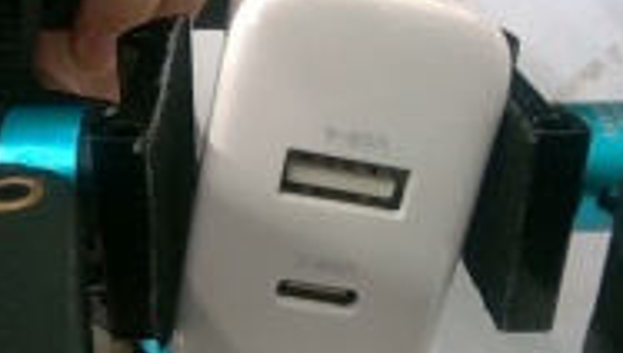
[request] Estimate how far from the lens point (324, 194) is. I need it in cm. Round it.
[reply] 9 cm.
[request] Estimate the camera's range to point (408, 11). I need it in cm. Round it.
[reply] 8 cm.
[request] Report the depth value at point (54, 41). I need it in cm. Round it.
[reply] 17 cm.
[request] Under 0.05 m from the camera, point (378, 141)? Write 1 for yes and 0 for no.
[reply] 0
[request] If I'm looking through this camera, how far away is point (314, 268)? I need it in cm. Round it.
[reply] 9 cm.
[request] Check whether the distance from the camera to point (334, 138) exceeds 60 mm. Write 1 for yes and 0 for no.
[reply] 1
